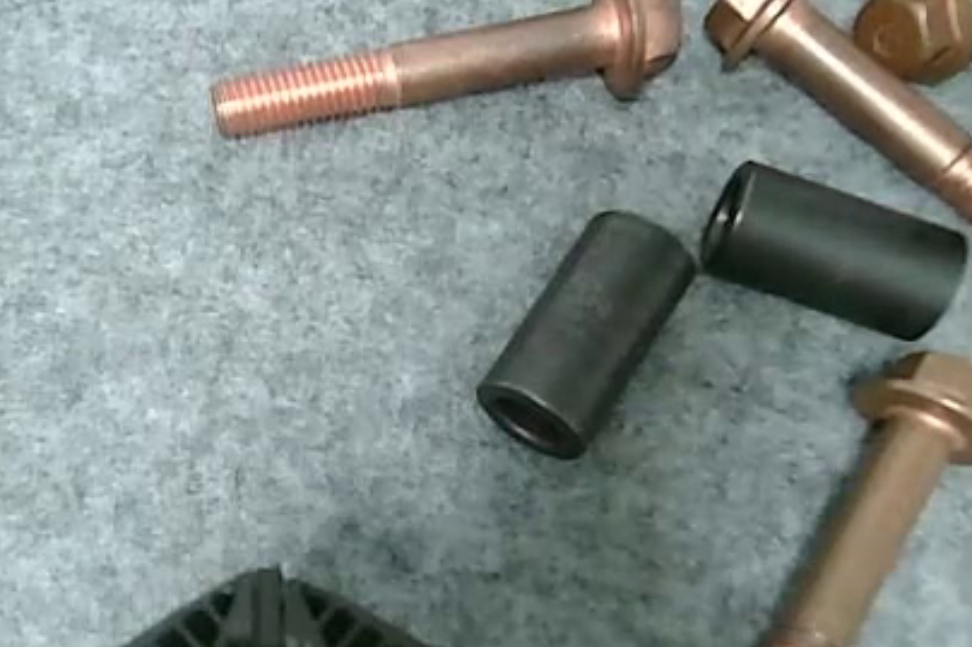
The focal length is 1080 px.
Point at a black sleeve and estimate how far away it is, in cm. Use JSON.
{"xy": [583, 335], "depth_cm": 15.4}
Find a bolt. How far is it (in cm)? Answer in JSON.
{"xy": [843, 588], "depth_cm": 15.1}
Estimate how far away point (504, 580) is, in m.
0.159
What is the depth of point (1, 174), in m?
0.175
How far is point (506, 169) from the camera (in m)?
0.179
